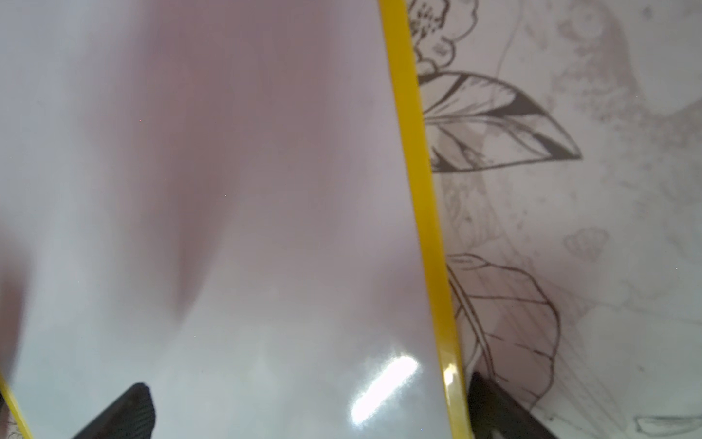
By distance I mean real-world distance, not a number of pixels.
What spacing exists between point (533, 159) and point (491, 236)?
0.76 inches

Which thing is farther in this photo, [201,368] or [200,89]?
[201,368]

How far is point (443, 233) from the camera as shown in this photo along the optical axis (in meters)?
0.090

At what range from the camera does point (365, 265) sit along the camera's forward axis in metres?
0.096

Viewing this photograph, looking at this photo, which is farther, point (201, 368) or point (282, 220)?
point (201, 368)

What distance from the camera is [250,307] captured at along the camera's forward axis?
108mm

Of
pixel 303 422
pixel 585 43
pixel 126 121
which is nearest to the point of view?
pixel 585 43

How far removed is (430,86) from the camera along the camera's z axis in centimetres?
8.1

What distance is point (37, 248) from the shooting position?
0.118 m

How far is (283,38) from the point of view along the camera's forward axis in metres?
0.082

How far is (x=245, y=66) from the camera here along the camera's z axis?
86mm

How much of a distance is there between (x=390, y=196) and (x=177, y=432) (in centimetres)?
13.1

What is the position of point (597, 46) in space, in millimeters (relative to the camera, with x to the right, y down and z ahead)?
(50, -33, 74)

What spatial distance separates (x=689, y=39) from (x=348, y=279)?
0.284 feet

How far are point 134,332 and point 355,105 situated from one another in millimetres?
117

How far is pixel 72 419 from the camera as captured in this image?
0.478ft

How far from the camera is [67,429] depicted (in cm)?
14.8

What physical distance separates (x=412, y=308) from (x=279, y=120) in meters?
0.062

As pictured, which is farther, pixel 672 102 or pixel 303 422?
pixel 303 422

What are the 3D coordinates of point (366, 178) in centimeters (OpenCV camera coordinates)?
(0.4, -1.0, 8.9)

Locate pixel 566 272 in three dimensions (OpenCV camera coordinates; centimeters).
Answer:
(5.2, 1.2, 8.8)

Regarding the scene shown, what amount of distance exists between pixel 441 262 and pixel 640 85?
5.3cm

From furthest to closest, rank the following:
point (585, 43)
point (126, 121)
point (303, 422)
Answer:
point (303, 422)
point (126, 121)
point (585, 43)
